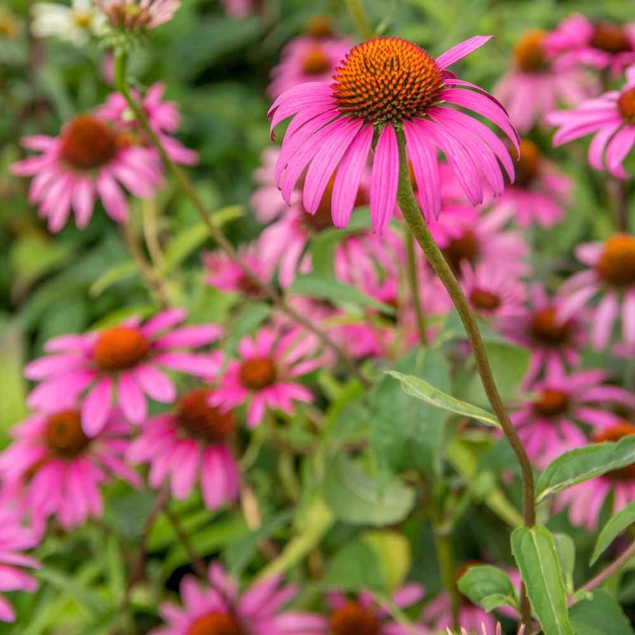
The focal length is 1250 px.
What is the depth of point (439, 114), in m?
0.372
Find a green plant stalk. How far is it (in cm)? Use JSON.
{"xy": [469, 327], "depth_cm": 35.3}
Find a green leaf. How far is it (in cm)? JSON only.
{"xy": [413, 416], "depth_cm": 46.4}
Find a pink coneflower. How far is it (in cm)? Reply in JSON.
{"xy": [377, 112], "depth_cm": 37.3}
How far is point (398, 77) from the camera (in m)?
0.375
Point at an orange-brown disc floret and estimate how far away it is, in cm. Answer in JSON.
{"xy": [387, 80], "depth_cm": 37.3}
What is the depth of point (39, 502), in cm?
58.1
